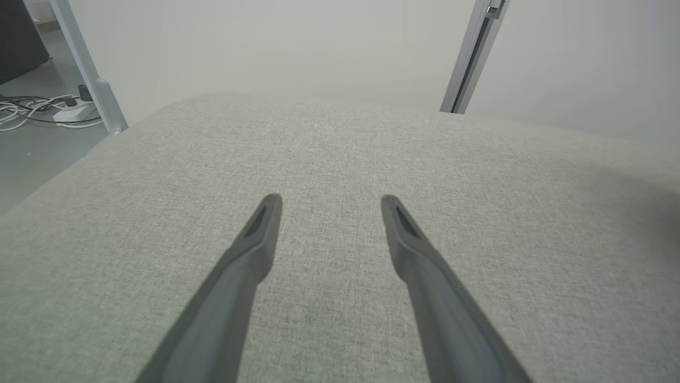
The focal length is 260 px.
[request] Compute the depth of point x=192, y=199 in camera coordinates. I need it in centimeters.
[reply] 20.8
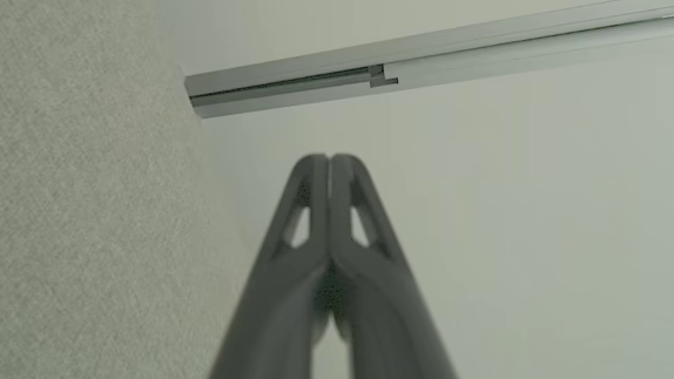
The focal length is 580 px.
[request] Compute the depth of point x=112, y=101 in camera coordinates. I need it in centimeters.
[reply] 28.8
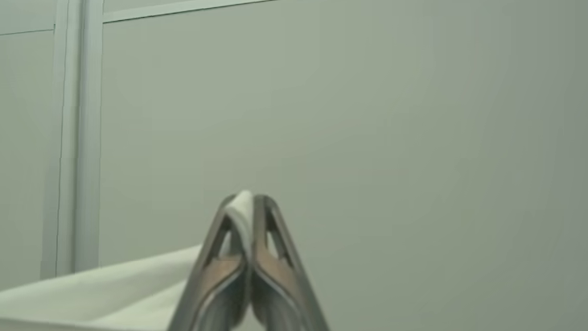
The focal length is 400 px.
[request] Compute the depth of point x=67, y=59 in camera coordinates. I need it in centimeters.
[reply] 53.7
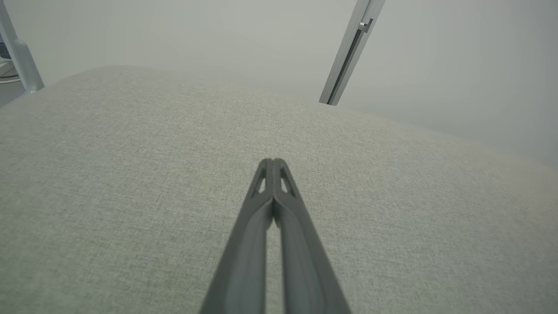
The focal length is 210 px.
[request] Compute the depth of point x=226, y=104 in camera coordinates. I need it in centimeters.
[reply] 32.2
